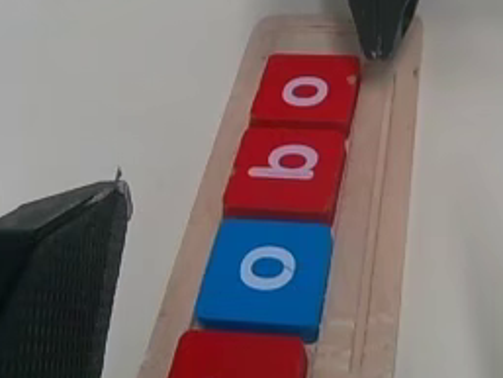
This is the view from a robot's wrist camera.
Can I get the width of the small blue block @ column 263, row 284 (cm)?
Approx. 3.0 cm.

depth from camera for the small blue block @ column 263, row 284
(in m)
Approx. 0.189 m.

